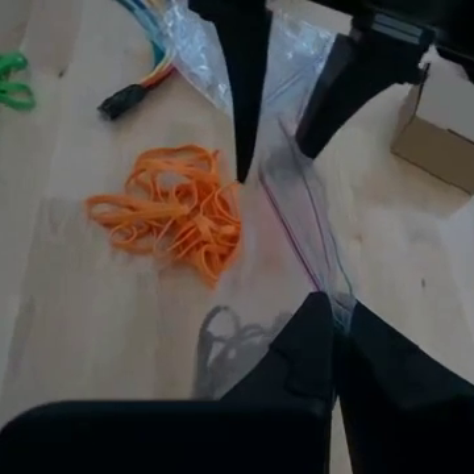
### How do I reposition the tool tip sideways and up or down so it's aimed at the cardboard box at (453,129)? Reply in plain English.
Before approaching the cardboard box at (453,129), the arm must first move 151 millimeters right and 10 millimeters up.

### Distance the end effector must still advance to draw even with the cardboard box at (453,129)? Reply in plain English.
In the gripper's forward direction, the gap from the tips to the cardboard box at (453,129) measures 325 millimeters.

